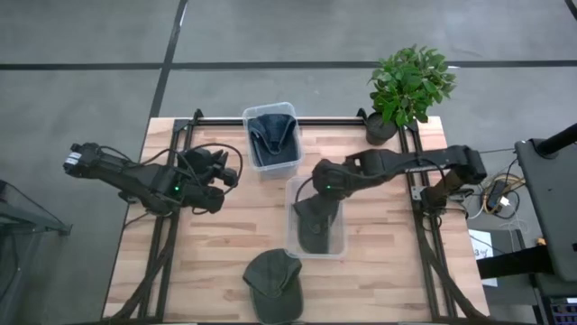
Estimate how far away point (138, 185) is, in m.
0.85
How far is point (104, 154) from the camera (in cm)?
66.4
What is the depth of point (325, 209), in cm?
73.4
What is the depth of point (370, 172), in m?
0.62
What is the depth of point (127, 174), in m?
0.65
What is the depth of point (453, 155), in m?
0.63
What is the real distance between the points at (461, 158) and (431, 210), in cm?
34.2
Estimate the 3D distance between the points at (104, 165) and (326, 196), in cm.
53.8
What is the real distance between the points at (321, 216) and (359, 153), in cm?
19.1
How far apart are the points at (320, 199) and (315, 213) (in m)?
0.04
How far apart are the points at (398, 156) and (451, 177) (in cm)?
23.0
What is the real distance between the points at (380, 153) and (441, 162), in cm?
13.0
